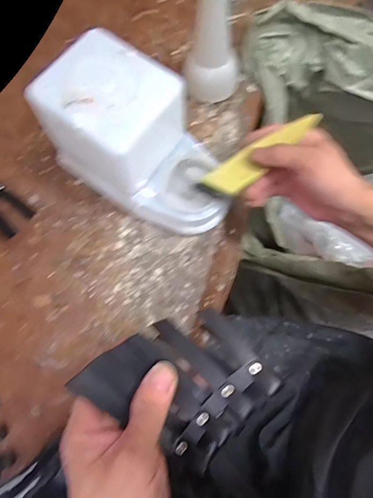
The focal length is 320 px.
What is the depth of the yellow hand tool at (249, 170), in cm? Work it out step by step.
Opposite edges: (209, 193), (320, 113)
True span across the line of sight ≈ 14.0 cm
Span in pixels = sqrt((320 - 209)^2 + (193 - 113)^2) = 137 px
Distance from the camera = focal length * true span / span in pixels = 320 * 14.0 / 137 = 32.7 cm
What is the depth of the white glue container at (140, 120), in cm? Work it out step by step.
Opposite edges: (31, 81), (227, 212)
True span across the line of sight ≈ 24.4 cm
Span in pixels = sqrt((227 - 31)^2 + (212 - 81)^2) = 236 px
Distance from the camera = focal length * true span / span in pixels = 320 * 24.4 / 236 = 33.1 cm
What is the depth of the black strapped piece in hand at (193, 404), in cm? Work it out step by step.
Opposite edges: (88, 364), (205, 471)
True span across the line of sight ≈ 10.8 cm
Span in pixels = sqrt((205 - 88)^2 + (471 - 364)^2) = 159 px
Distance from the camera = focal length * true span / span in pixels = 320 * 10.8 / 159 = 21.7 cm
